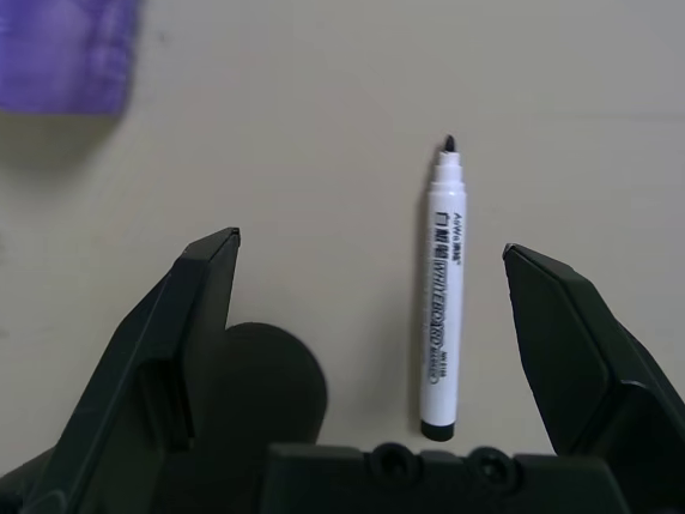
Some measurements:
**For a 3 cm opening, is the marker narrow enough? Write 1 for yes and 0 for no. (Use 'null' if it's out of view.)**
1

